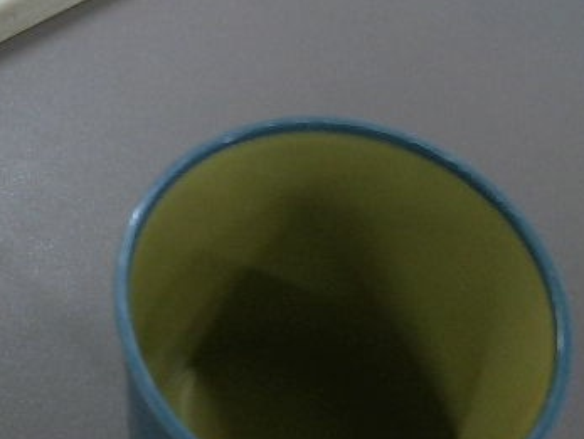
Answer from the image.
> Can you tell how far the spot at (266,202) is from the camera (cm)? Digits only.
17.8
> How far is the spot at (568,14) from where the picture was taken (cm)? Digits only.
36.4
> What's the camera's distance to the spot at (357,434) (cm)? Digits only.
22.0
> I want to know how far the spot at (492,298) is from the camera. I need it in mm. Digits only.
169
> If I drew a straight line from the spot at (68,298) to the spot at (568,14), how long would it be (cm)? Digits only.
25.7
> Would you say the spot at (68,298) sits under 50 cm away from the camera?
yes
